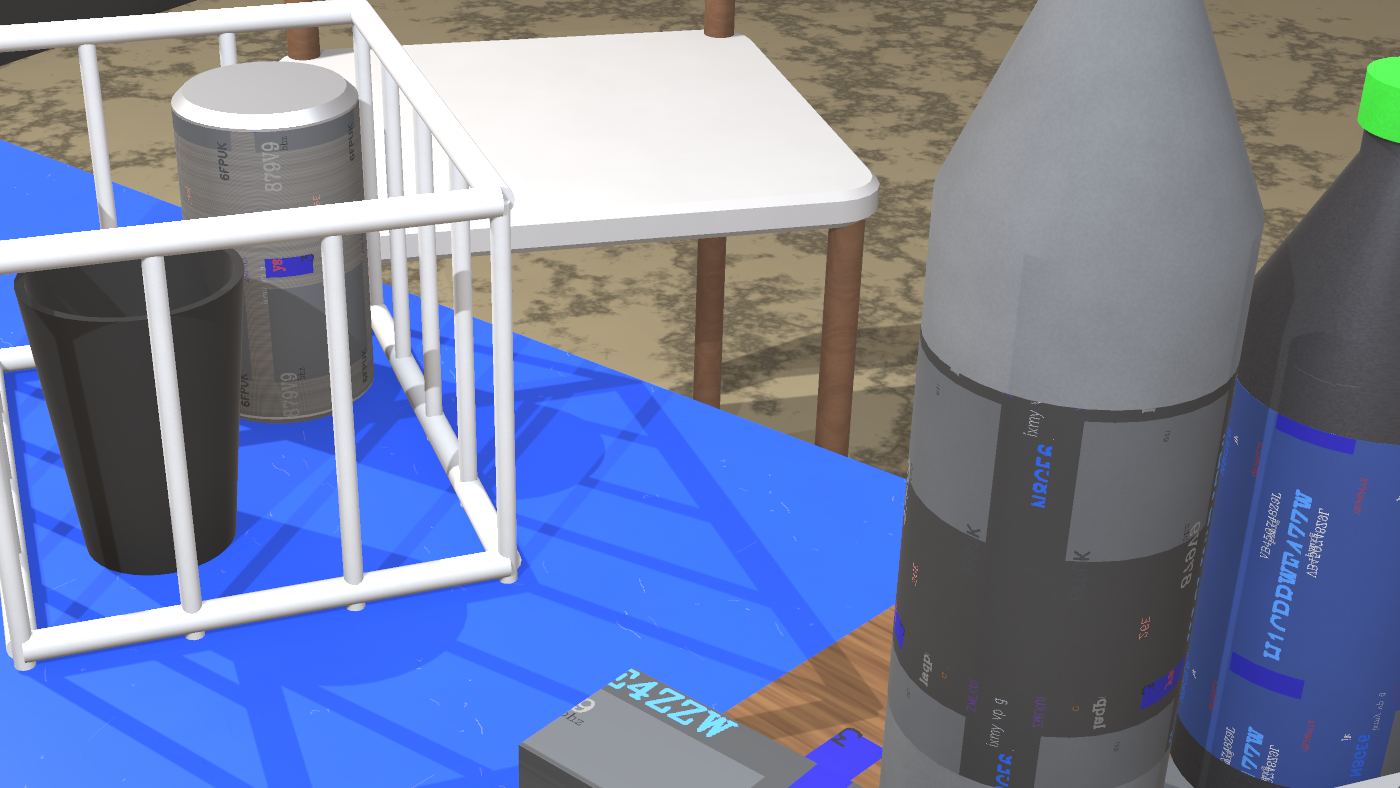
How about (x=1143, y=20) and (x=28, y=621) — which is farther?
(x=28, y=621)

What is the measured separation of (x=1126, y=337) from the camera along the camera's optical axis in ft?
1.399

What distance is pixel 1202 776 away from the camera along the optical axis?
1.801 ft

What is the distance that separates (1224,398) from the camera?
451 mm

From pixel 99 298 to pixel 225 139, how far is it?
7.3 cm

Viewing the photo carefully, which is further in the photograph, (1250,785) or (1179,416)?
(1250,785)

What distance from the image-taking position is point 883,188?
270.9cm

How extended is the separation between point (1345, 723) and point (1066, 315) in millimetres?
168

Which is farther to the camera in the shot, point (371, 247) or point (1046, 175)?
point (371, 247)

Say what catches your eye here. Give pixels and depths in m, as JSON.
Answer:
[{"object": "can", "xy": [272, 164], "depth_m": 0.675}]

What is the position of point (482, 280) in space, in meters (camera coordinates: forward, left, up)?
(2.401, 0.269, 0.141)

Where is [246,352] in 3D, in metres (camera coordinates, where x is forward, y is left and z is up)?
(0.709, 0.166, 0.015)

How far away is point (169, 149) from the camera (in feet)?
9.069

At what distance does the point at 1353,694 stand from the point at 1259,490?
0.205ft

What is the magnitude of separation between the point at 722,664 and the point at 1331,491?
0.648ft

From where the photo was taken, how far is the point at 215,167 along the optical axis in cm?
67.7

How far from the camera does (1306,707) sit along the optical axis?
1.701 feet

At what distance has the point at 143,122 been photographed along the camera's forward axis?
2858 millimetres
